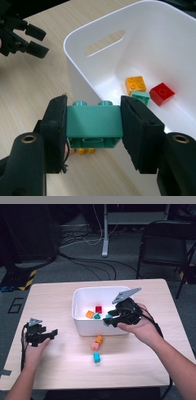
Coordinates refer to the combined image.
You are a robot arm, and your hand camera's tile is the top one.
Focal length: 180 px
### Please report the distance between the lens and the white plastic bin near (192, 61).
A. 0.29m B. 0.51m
A.

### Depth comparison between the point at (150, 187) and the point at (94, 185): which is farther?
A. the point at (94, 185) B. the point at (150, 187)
A.

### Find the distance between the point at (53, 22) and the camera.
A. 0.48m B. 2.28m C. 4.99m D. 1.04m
A.

